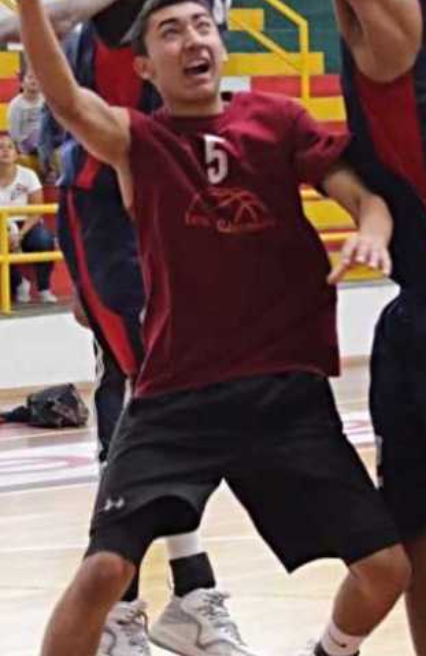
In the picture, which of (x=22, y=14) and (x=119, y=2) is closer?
(x=22, y=14)

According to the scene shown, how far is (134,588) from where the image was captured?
5214 mm

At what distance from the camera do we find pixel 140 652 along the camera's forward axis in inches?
199

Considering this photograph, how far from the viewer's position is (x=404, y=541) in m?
4.22

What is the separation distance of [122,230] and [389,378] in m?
1.29

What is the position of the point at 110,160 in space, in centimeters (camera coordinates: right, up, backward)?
(-19, 31, -412)

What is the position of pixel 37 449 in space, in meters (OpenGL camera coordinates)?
(-0.89, -0.62, -11.20)

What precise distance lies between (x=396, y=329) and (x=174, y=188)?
1.60 feet

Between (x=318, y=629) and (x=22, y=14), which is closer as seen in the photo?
(x=22, y=14)

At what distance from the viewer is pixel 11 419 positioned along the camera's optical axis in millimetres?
12233

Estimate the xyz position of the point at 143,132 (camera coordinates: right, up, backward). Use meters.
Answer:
(-0.13, 0.37, -4.13)

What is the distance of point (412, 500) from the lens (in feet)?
13.8

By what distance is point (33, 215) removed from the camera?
45.4 ft

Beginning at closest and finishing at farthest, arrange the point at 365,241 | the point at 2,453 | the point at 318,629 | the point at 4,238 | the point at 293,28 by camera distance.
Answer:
the point at 365,241 → the point at 318,629 → the point at 2,453 → the point at 4,238 → the point at 293,28

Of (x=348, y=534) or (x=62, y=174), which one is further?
(x=62, y=174)

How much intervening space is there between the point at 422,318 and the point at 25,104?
35.5 ft

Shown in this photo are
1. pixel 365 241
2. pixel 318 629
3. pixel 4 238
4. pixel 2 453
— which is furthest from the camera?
pixel 4 238

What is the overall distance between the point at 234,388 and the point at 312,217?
12.0 meters

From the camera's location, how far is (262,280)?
162 inches

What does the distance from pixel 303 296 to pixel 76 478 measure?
6139 mm

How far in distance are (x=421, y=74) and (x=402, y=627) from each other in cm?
331

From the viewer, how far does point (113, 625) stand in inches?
199

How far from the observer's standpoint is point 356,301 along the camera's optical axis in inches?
592
